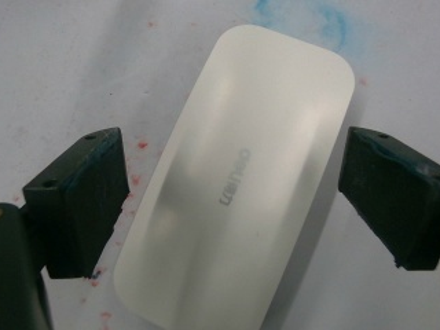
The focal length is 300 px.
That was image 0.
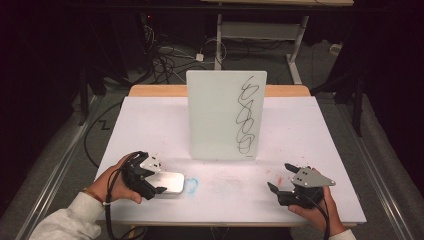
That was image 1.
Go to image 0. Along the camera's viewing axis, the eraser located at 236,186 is 0.13 m out.
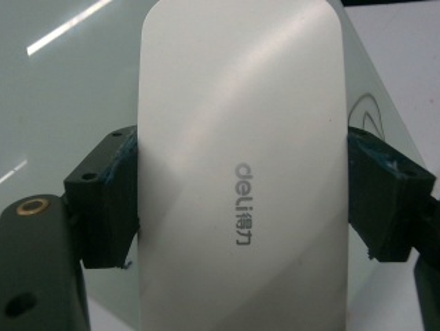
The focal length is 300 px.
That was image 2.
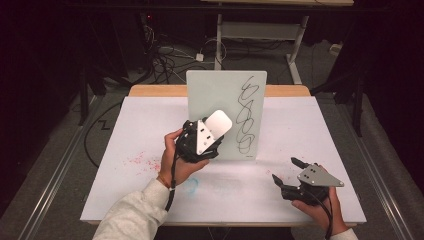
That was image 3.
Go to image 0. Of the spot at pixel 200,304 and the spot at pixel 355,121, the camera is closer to the spot at pixel 200,304.
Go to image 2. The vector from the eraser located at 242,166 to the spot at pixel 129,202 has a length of 0.03 m.
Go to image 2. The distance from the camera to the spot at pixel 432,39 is 0.34 m.
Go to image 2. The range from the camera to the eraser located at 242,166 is 0.09 m.
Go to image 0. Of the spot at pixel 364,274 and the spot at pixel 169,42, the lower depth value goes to the spot at pixel 364,274.
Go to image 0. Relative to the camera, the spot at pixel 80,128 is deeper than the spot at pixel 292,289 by 0.02 m.
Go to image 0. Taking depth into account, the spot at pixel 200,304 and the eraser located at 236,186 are 0.05 m apart.
